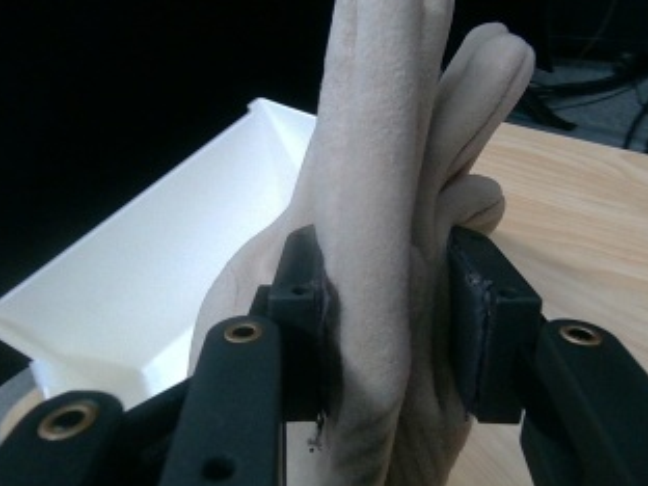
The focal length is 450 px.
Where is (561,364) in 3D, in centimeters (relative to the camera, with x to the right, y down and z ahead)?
(3.3, 1.7, 6.2)

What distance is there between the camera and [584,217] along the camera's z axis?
0.359 metres

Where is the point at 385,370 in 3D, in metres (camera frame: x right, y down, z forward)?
(0.010, 0.021, 0.074)

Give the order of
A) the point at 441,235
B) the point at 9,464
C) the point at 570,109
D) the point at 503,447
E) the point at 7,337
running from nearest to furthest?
1. the point at 9,464
2. the point at 441,235
3. the point at 503,447
4. the point at 7,337
5. the point at 570,109

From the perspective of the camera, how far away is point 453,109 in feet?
0.292

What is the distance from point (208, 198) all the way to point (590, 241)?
1.056ft

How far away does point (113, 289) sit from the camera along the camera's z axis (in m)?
0.395

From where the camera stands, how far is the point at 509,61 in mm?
86

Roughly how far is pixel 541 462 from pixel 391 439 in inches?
0.95

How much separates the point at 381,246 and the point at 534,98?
5.111ft

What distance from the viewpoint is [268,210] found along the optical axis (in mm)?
454

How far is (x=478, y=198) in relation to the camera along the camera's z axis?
0.333 ft

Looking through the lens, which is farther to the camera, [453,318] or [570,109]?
[570,109]

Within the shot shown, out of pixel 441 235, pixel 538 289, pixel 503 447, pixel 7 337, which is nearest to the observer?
pixel 441 235

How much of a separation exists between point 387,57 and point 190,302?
40.3cm

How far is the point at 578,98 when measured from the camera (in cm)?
145.3

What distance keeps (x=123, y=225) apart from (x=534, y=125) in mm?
1384

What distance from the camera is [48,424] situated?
0.057m

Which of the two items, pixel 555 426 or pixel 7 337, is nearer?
pixel 555 426

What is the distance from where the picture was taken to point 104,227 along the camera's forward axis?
0.373m

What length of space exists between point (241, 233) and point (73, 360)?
0.182 metres

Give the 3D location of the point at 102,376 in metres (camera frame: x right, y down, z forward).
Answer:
(-0.195, 0.119, 0.405)

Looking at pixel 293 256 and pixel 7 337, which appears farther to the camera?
pixel 7 337
